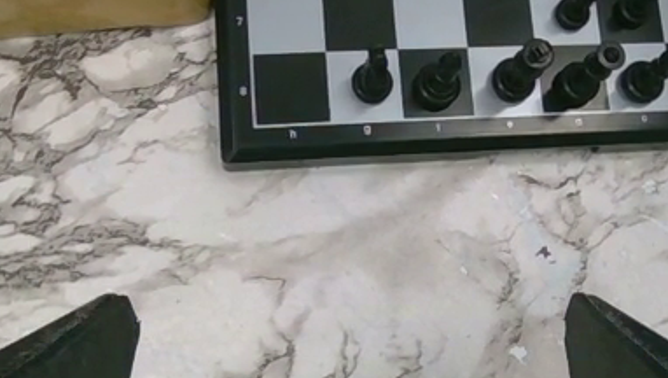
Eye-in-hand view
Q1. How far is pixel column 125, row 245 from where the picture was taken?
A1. ~32.8 cm

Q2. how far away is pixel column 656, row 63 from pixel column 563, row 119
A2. ~4.5 cm

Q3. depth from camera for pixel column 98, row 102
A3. ~34.0 cm

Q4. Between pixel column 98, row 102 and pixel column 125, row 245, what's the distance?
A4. ~6.5 cm

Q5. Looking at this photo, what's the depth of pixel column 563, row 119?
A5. ~33.3 cm

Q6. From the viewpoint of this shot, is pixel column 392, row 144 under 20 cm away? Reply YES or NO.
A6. NO

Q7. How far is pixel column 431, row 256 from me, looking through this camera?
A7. ~33.5 cm

